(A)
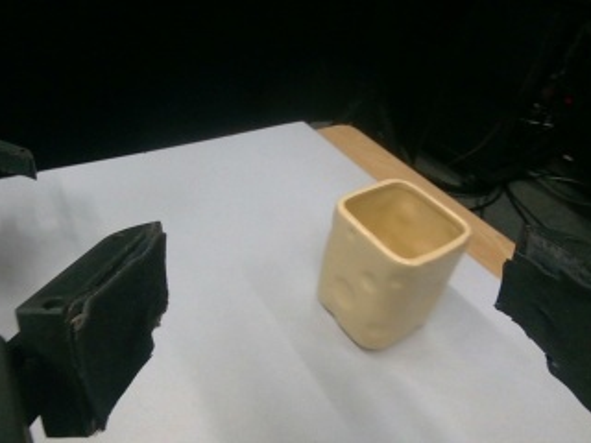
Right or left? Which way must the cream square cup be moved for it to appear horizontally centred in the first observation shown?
Left
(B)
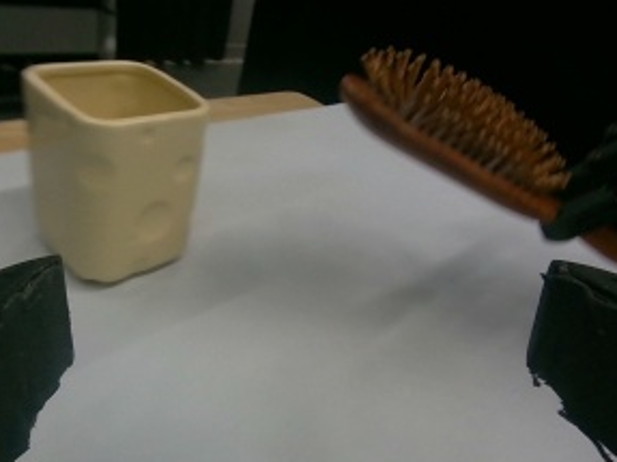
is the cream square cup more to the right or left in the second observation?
Left
